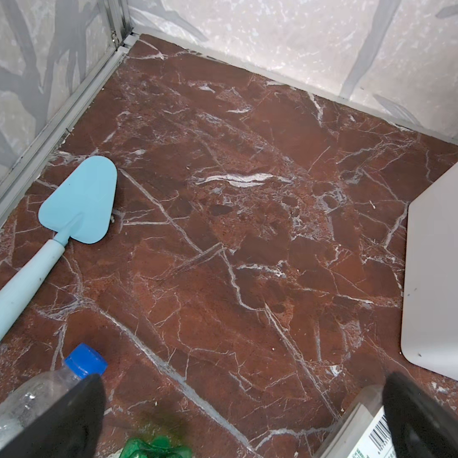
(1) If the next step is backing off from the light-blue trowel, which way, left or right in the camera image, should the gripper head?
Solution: Right.
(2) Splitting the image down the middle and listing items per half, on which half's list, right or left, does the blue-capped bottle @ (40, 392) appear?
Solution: Left.
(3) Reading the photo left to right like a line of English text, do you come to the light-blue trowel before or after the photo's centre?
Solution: Before.
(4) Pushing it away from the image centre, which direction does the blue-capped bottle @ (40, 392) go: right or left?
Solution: Left.
